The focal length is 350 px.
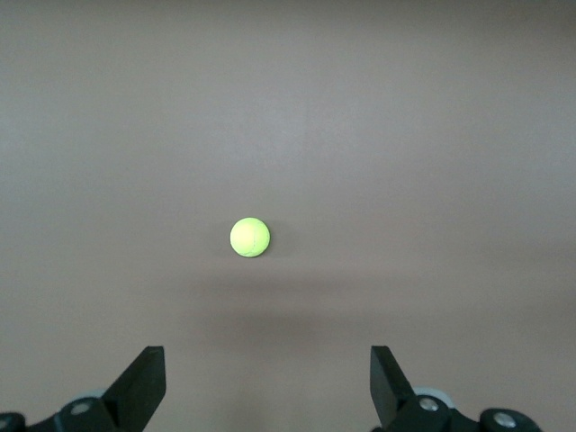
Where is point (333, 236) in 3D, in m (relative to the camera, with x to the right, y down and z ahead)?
(0.076, 0.029, 0.620)

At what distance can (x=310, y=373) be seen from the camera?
25.19 inches

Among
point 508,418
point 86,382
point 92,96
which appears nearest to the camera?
point 508,418

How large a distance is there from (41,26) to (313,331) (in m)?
0.717

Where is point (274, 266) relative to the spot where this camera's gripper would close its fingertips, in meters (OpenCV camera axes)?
(-0.018, 0.022, 0.462)

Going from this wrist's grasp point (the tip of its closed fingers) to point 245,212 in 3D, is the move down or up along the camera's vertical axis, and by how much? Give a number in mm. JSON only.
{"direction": "up", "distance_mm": 75}

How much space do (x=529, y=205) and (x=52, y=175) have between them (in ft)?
2.791

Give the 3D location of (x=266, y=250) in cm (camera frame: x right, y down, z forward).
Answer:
(-4.3, 5.5, 62.4)

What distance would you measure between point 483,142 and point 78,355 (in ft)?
2.721

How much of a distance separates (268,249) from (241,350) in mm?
194

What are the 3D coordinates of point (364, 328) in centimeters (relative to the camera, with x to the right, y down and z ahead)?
(13.3, 19.6, 63.2)

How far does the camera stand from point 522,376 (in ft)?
2.082

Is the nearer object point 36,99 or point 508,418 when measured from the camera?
point 508,418

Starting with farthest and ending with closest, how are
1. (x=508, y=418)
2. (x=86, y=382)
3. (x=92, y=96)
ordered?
(x=86, y=382) → (x=92, y=96) → (x=508, y=418)

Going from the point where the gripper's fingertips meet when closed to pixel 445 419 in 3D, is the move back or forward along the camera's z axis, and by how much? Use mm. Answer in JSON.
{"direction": "back", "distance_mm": 66}

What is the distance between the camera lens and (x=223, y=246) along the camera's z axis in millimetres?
625

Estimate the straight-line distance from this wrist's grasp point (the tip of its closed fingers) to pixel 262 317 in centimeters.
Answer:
48.5

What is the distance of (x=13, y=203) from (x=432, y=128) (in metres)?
0.758

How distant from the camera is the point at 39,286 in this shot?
2.084 feet

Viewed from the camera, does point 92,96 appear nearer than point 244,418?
Yes

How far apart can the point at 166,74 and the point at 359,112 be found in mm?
341

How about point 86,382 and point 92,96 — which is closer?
point 92,96

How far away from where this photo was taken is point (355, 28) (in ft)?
1.946

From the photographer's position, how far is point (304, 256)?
624mm

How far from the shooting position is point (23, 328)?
0.641m

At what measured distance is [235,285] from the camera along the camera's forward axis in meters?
0.630

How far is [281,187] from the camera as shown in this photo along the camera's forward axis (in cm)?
61.6
